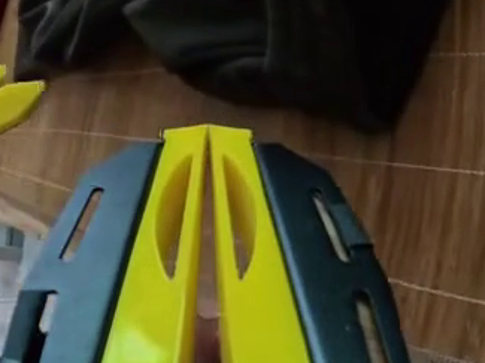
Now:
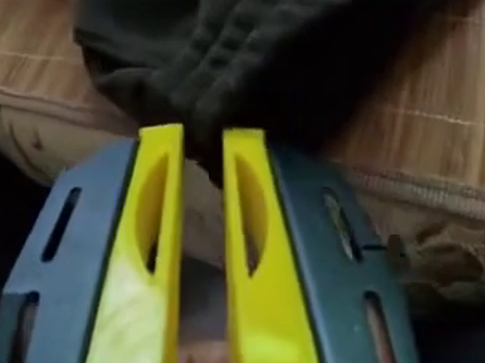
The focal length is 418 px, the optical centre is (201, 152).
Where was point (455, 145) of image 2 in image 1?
[475, 321]
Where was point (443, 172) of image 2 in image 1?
[461, 347]
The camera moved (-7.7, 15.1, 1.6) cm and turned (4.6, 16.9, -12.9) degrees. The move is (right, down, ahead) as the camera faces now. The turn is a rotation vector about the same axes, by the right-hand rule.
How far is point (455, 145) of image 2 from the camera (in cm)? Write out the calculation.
In image 1: (475, 321)
Lens distortion: too large to triangulate
Depth ~ 21.8 cm
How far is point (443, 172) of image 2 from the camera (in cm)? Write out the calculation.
In image 1: (461, 347)
Lens distortion: too large to triangulate
Depth ~ 21.6 cm
